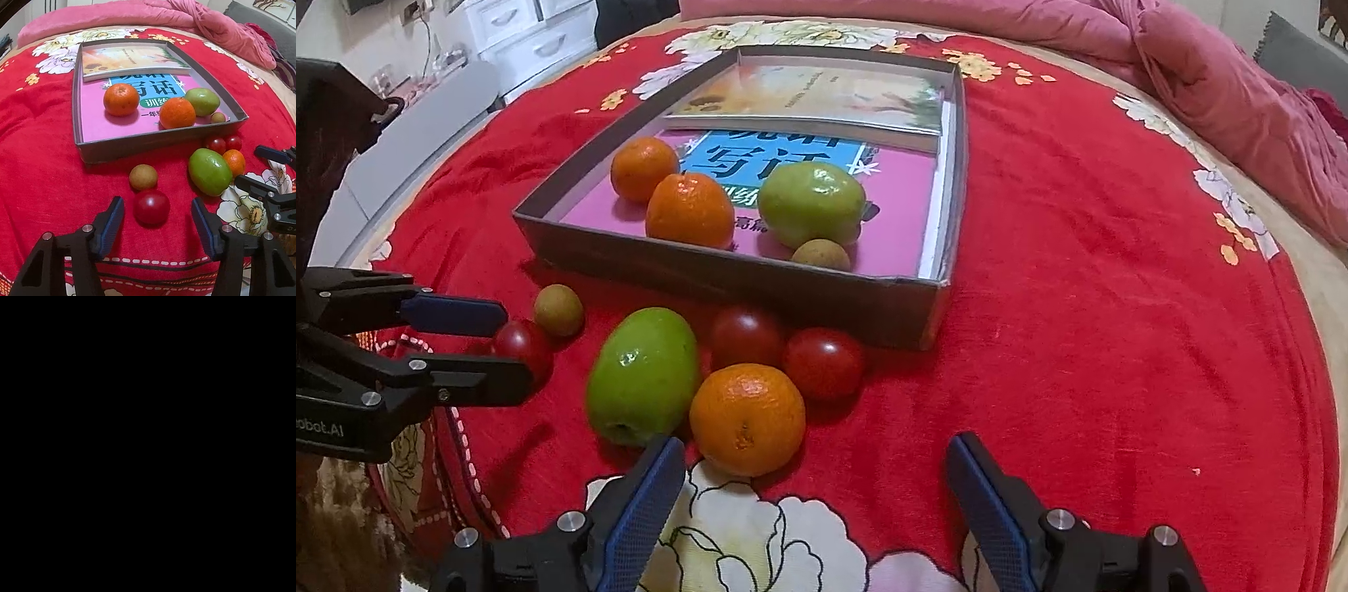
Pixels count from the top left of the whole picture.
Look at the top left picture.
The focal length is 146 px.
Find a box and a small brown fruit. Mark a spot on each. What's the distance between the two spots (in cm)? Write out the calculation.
Box: pixel (162, 139), depth: about 14.4 cm
Small brown fruit: pixel (143, 177), depth: about 13.0 cm
Gap across the image: about 4.0 cm
Depth gap = 14.4 - 13.0 = 1.4 cm
Total distance = sqrt(gap across the image^2 + depth gap^2) = sqrt(4.0^2 + 1.4^2) = 4.2 cm
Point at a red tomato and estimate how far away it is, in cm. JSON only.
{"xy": [152, 207], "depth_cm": 11.6}
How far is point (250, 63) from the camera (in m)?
0.526
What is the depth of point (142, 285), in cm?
9.8
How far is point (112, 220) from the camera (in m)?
0.087
